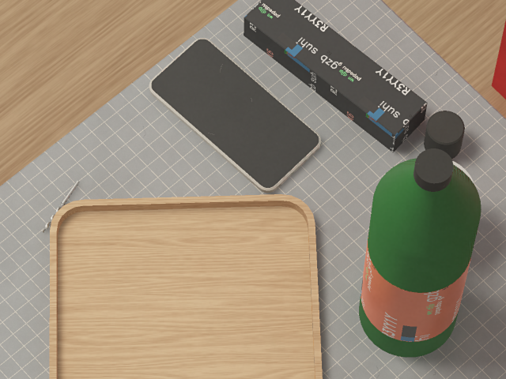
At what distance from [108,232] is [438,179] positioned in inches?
16.56

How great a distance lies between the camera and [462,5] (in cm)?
315.9

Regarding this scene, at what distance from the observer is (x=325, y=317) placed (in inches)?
83.41

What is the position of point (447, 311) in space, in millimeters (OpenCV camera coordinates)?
(167, 105, 2027)

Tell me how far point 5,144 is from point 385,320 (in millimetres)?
1130

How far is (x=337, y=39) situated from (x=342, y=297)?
24.5cm

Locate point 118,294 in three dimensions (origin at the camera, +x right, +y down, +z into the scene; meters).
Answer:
(-0.120, 0.095, 2.123)

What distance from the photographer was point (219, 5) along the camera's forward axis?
3156 millimetres

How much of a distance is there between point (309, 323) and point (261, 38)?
0.28 m

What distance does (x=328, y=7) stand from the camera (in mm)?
2248

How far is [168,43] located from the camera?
313.3cm

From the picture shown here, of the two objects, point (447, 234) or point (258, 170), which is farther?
point (258, 170)

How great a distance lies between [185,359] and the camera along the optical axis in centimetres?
209.8

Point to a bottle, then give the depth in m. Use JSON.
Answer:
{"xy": [418, 254], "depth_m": 1.891}

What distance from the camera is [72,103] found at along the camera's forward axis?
3096 mm

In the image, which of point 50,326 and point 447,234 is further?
point 50,326

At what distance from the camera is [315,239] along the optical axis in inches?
83.95
